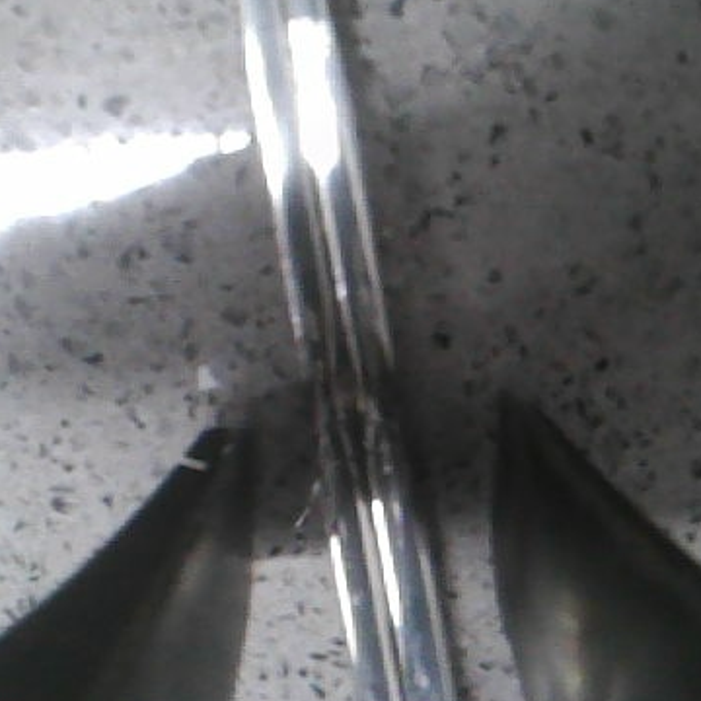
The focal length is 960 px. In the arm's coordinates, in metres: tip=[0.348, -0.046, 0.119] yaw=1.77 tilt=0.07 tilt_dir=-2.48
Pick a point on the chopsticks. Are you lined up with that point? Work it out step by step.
Chopsticks: at (332, 279)
Going straight down, the gripper lands at: (387, 462)
Offset right in the picture ≈ -0.007 m
Offset up in the picture ≈ 0.026 m
Picture right, in the arm's axes = (cos(yaw), sin(yaw)) = (cos(1.77), sin(1.77)) = (-0.198, 0.980)
Picture up, in the arm's axes = (-sin(yaw), cos(yaw)) = (-0.980, -0.198)
Move = offset right · picture right + offset up · picture up = -0.007 · (-0.198, 0.980) + 0.026 · (-0.980, -0.198) = (-0.024, -0.012) m
Target = tip + move = (0.348, -0.046) + (-0.024, -0.012) = (0.324, -0.058) m
Distance to move = √((-0.024)² + (-0.012)²) = 0.027 m
Lined up (within 0.02 m)? 0.027 ≥ 0.02, so no
